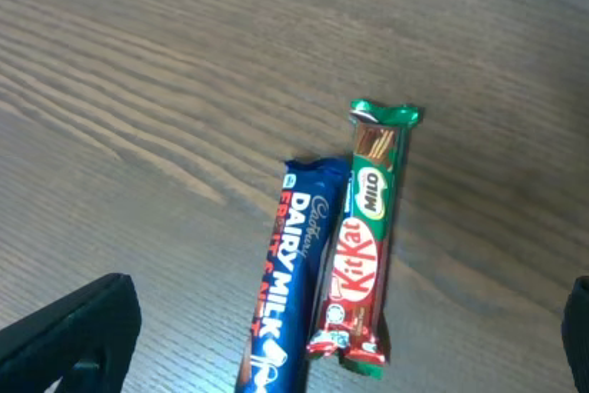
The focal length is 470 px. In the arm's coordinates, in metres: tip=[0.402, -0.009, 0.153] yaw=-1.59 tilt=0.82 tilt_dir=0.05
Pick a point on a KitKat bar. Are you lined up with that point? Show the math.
KitKat bar: at (345, 336)
Where the gripper would land, going straight down: (364, 307)
Error right in the picture ~ -0.010 m
Error up in the picture ~ -0.013 m
Picture right, in the arm's axes = (cos(yaw), sin(yaw)) = (cos(-1.59), sin(-1.59)) = (-0.019, -1.000)
Picture up, in the arm's axes = (-sin(yaw), cos(yaw)) = (1.000, -0.019)
Move = error right * picture right + error up * picture up = -0.010 * (-0.019, -1.000) + (-0.013) * (1.000, -0.019) = (-0.013, 0.010) m
Target = tip + move = (0.402, -0.009) + (-0.013, 0.010) = (0.389, 0.001) m
Distance to move = sqrt((-0.013)**2 + 0.010**2) = 0.016 m
Lined up (within 0.02 m)? 0.016 < 0.02, so yes
